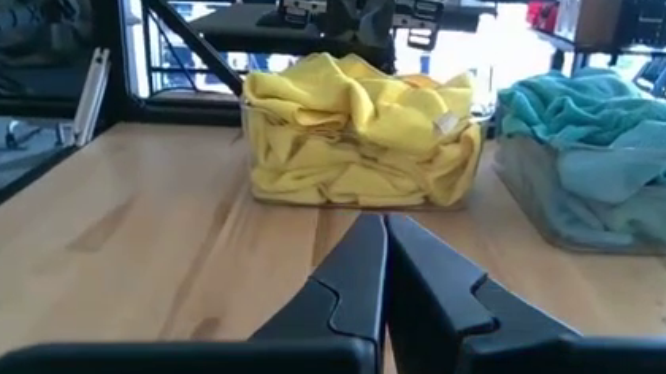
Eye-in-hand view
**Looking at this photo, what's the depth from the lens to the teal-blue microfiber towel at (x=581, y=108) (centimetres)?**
52.9 centimetres

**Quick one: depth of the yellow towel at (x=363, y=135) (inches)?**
19.0 inches

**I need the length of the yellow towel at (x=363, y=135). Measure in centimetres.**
23.6 centimetres

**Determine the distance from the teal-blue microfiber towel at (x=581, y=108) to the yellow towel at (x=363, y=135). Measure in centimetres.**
23.3 centimetres

